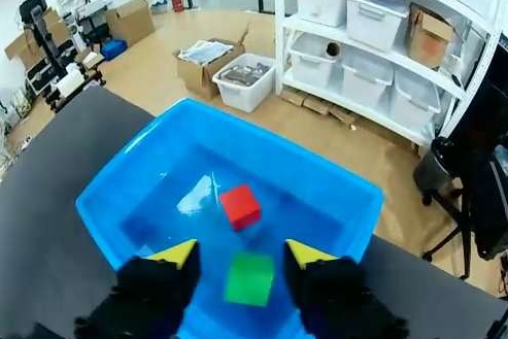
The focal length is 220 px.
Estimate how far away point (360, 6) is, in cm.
67.7
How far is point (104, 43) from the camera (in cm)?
235.6
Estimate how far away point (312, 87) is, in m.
1.251
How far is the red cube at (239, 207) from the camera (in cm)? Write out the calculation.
Actual size ≈ 2.9 cm
Endpoints: (226, 214), (256, 200)
Size in the image = √((256 - 226)² + (214 - 200)²) = 33 px
Depth = focal length × actual size / size in the image = 220 × 2.9 / 33 = 19.3 cm
